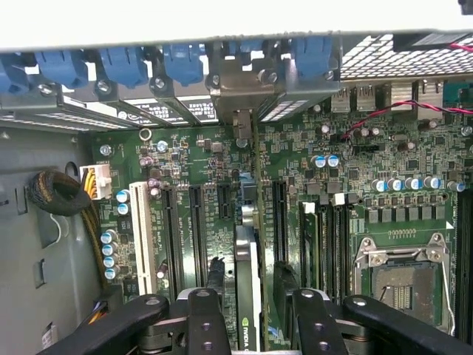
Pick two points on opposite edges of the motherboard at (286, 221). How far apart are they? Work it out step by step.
Physical size ≈ 27.3 cm
Opposite edges: (101, 239), (458, 205)
Size in pixels = √((458 - 101)² + (239 - 205)²) = 359 px
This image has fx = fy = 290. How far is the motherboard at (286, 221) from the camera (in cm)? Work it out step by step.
Distance = focal length · physical size / size in pixels = 290 · 27.3 / 359 = 22.1 cm
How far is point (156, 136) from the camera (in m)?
0.21
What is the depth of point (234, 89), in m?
0.10
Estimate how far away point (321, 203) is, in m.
0.20
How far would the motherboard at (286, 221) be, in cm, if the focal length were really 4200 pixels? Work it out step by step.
Distance = focal length · physical size / size in pixels = 4200 · 27.3 / 359 = 319.4 cm
